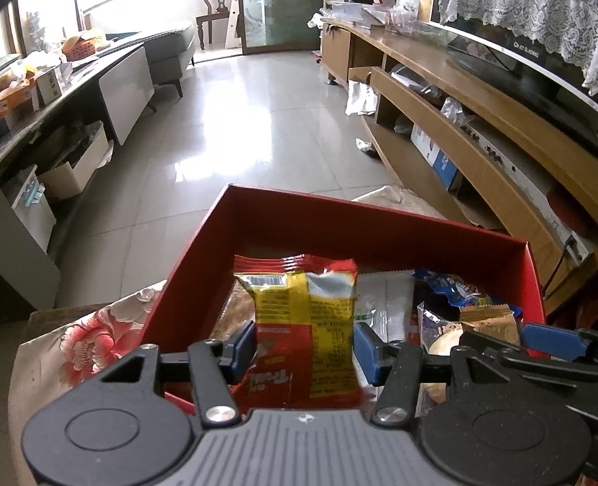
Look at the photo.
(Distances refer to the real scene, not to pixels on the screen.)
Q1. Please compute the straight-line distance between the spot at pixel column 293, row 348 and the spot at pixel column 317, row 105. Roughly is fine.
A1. 1274 mm

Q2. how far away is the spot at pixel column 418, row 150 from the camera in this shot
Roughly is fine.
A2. 704 mm

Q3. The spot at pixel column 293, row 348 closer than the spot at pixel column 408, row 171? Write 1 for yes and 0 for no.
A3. 1

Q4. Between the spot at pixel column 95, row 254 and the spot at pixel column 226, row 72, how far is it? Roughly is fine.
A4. 1564 mm

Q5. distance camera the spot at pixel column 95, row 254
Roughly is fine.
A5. 637 mm

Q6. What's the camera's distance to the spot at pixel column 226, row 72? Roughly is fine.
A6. 1670 mm

